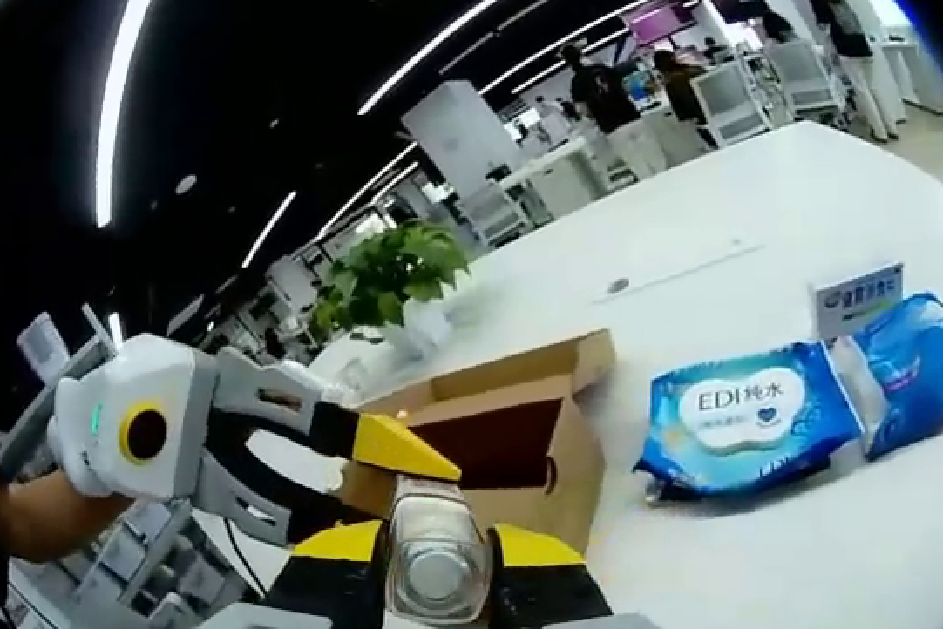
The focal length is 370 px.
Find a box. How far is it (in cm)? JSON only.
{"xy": [508, 419], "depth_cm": 32.4}
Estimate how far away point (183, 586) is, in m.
1.535
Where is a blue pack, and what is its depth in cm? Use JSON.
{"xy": [746, 424], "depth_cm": 19.2}
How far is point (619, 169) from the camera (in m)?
2.497
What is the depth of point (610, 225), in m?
0.745
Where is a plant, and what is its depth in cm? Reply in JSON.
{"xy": [413, 258], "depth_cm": 75.7}
